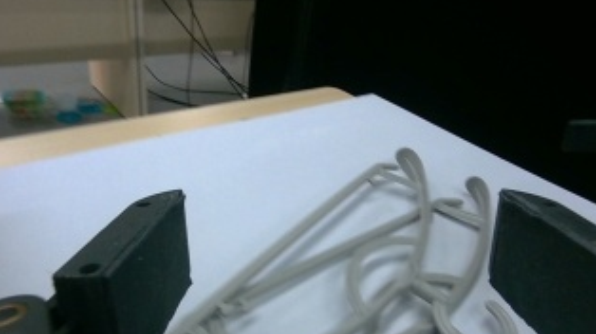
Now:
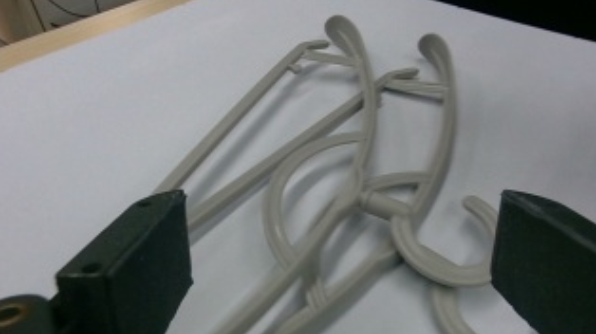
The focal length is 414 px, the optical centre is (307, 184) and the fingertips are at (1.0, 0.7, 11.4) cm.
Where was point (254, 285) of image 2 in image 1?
[332, 325]
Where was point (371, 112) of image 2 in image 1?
[425, 225]
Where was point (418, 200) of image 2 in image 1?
[452, 295]
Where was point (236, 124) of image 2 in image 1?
[325, 212]
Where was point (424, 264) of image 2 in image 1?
out of view
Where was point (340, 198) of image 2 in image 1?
[399, 280]
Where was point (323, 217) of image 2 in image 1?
[385, 290]
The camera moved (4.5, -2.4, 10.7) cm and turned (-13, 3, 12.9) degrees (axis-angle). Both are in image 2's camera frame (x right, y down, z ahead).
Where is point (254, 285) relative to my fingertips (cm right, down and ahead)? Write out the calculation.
In image 1: (332, 325)
Lens distortion: small
Without the rotation = (332, 325) rotated by (13, -3, -12.9) degrees = (329, 220)
Shift in x = 329 − 254 = 75 px
Pixels from centre = 329 − 307 = 22 px
Depth = (focal length × move right − pixels from centre × move ahead) ÷ shift = (414 × 4.5 − 22 × 10.7) ÷ 75 = (1863 − 235.4) ÷ 75 = 1627.6 ÷ 75 = 21.7 cm
Right of the camera = (x − centre x) × depth ÷ focal length = (254 − 307) × 21.7 ÷ 414 = -2.8 cm
Down from the camera = (y − centre y) × depth ÷ focal length = (285 − 184) × 21.7 ÷ 414 = 5.3 cm
From the fingertips = (right, down, depth) − fingertips = (-2.8, 5.3, 21.7) − (1.0, 0.7, 11.4) = (-3.8, 4.6, 10.3) cm
Is that point where the fingertips would close? no
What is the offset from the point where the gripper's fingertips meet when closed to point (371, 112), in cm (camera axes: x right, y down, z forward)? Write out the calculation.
In image 1: (425, 225)
Lens distortion: small
Without the rotation = (425, 225) rotated by (13, -3, -12.9) degrees = (399, 106)
Shift in x = 399 − 371 = 28 px
Pixels from centre = 399 − 307 = 92 px
Depth = (focal length × move right − pixels from centre × move ahead) ÷ shift = (414 × 4.5 − 92 × 10.7) ÷ 28 = (1863 − 984.4) ÷ 28 = 878.6 ÷ 28 = 31.4 cm
Right of the camera = (x − centre x) × depth ÷ focal length = (371 − 307) × 31.4 ÷ 414 = 4.9 cm
Down from the camera = (y − centre y) × depth ÷ focal length = (112 − 184) × 31.4 ÷ 414 = -5.5 cm
From the fingertips = (right, down, depth) − fingertips = (4.9, -5.5, 31.4) − (1.0, 0.7, 11.4) = (3.9, -6.2, 20.0) cm
Is that point where the fingertips would close? no
